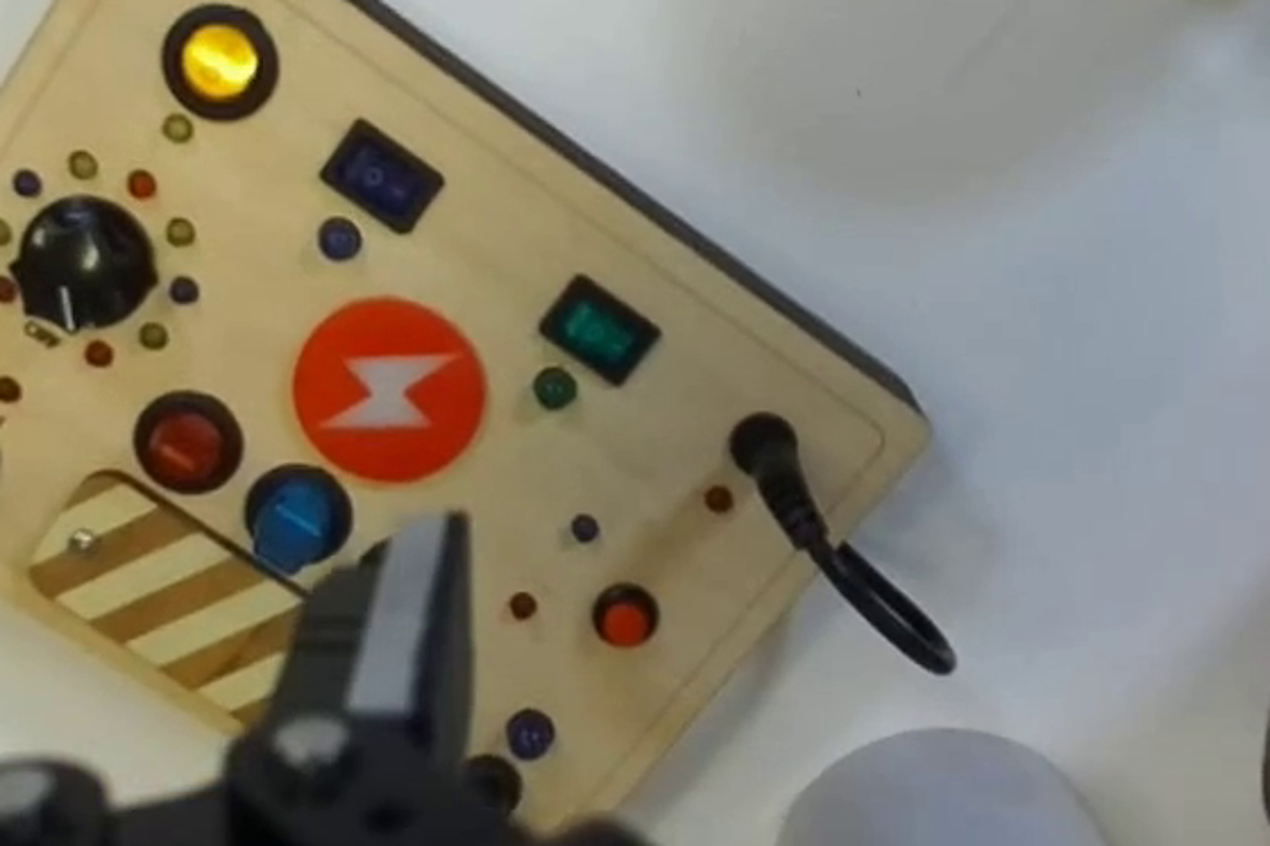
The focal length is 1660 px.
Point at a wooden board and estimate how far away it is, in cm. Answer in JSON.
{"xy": [497, 257], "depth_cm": 33.4}
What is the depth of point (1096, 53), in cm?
34.5
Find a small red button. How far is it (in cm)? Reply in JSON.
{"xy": [624, 618], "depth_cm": 34.9}
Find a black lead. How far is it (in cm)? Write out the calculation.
Pixel: (822, 538)
Endpoints: (742, 420), (930, 673)
Size in the image = sqrt((930 - 742)**2 + (673 - 420)**2) = 315 px
True size ~ 6.2 cm
Distance from the camera = focal length * true size / size in the image = 1660 * 6.2 / 315 = 32.7 cm
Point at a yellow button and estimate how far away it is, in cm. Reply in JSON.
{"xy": [223, 64], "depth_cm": 32.1}
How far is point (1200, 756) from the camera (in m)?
0.393
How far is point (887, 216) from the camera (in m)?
0.356
